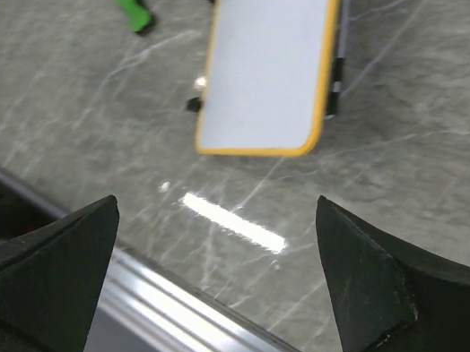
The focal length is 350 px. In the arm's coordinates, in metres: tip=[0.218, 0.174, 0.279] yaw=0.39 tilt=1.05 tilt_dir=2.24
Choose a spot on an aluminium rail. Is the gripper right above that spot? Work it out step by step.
Aluminium rail: pixel (168, 306)
Going straight down, the gripper lands at: (330, 203)
Offset right in the picture ≈ -0.211 m
Offset up in the picture ≈ -0.136 m
Picture right, in the arm's axes = (cos(yaw), sin(yaw)) = (cos(0.39), sin(0.39)) = (0.925, 0.380)
Picture up, in the arm's axes = (-sin(yaw), cos(yaw)) = (-0.380, 0.925)
Move = offset right × picture right + offset up × picture up = -0.211 × (0.925, 0.380) + (-0.136) × (-0.380, 0.925) = (-0.143, -0.206) m
Goal = tip + move = (0.218, 0.174) + (-0.143, -0.206) = (0.075, -0.032) m
Distance to move = √((-0.143)² + (-0.206)²) = 0.251 m
Lined up (within 0.02 m)? 0.251 ≥ 0.02, so no
